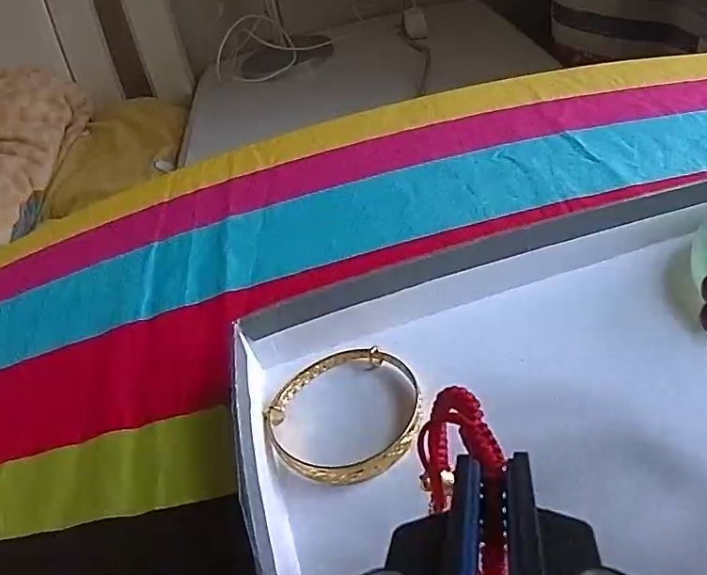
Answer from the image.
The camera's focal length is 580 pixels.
The surface at (21, 488) has a depth from the camera of 24.1cm.
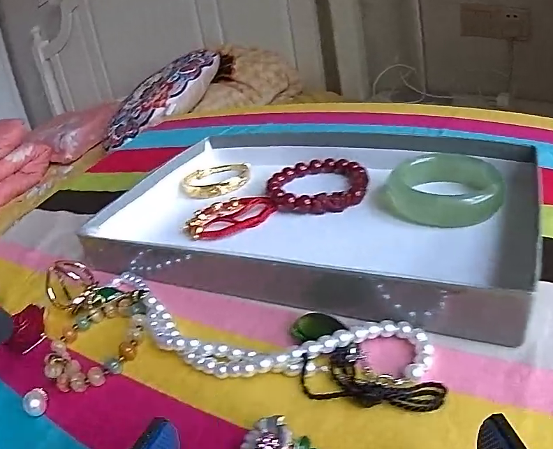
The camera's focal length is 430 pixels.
The surface at (236, 234) has a depth from the camera of 29.4cm.
